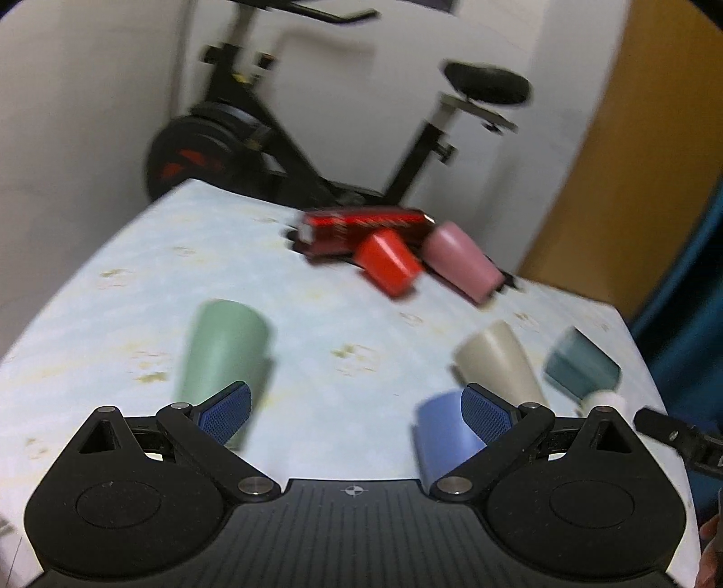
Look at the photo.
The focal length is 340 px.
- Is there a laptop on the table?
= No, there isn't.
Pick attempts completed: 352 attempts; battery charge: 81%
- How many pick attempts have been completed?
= 352 attempts
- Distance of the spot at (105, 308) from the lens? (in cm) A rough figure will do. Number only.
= 30
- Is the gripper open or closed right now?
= The gripper is open.
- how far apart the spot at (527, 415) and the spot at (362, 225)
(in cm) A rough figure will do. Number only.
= 36
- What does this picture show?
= A black gripper with blue pads is over a white patterned table holding several rounded objects in green, blue, beige, red and pink, with an exercise bike behind it.
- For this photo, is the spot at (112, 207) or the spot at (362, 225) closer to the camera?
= spot at (362, 225)
